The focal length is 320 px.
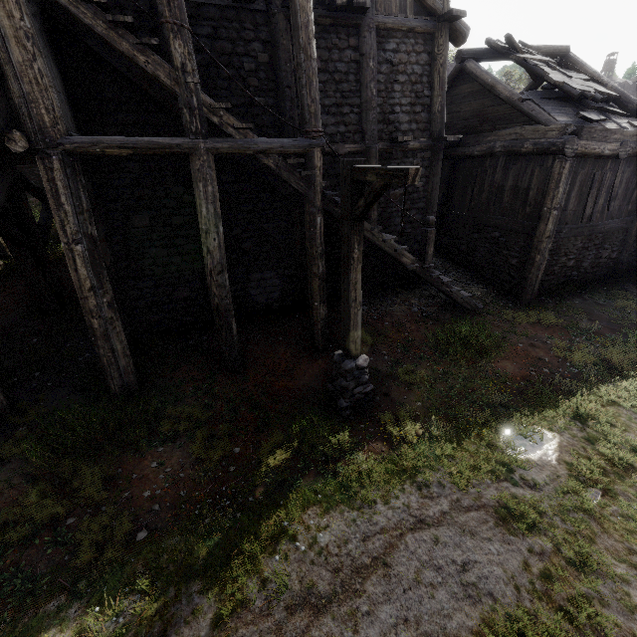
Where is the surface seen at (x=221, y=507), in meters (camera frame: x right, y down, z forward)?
(-1.50, 2.91, 4.91)

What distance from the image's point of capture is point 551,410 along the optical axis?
6.52 meters

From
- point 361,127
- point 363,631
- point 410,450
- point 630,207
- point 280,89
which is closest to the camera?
point 363,631

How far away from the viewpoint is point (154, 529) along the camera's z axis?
15.1 feet

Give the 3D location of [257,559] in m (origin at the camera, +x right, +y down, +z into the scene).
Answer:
(-0.80, 3.15, 4.16)

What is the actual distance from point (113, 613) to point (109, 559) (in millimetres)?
751

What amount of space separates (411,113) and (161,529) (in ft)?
38.0

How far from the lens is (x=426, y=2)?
27.8ft

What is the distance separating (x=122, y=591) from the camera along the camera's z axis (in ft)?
12.7

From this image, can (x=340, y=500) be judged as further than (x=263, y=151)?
No

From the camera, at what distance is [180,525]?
15.2 ft

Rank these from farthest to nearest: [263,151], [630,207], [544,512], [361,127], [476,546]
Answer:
[630,207], [361,127], [263,151], [544,512], [476,546]

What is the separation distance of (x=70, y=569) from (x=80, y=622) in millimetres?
750

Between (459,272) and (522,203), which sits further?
(459,272)

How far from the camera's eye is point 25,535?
4.43 m

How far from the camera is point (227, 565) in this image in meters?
4.10

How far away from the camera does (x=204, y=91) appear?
7.45 meters

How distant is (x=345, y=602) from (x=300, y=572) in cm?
63

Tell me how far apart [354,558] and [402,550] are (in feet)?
2.13

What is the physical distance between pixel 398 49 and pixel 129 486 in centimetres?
1197

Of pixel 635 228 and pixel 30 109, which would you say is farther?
pixel 635 228

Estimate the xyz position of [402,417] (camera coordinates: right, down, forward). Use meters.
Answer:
(1.72, 2.03, 6.52)

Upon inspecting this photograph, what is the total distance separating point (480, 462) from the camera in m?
5.49
